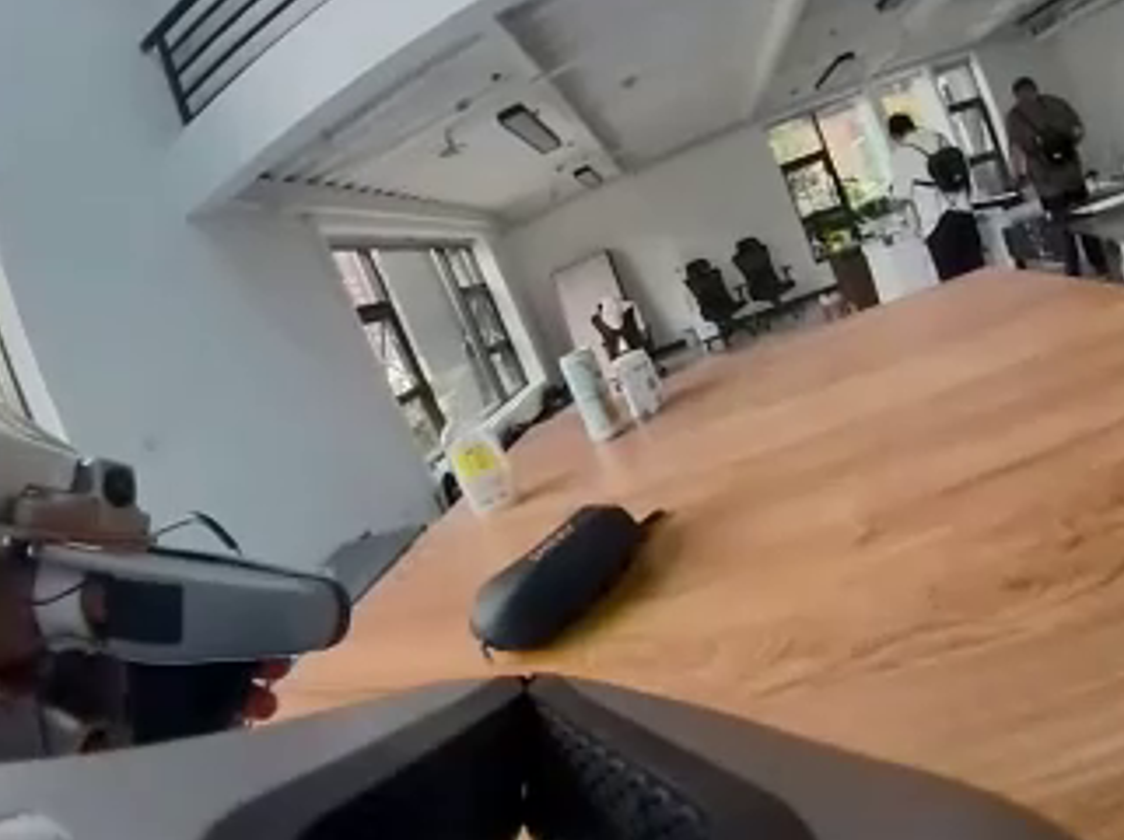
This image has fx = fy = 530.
is the case near 558,572 thinner than 1 inch across

No

How far does the case near 558,572 extend at its longest?

6.3 inches

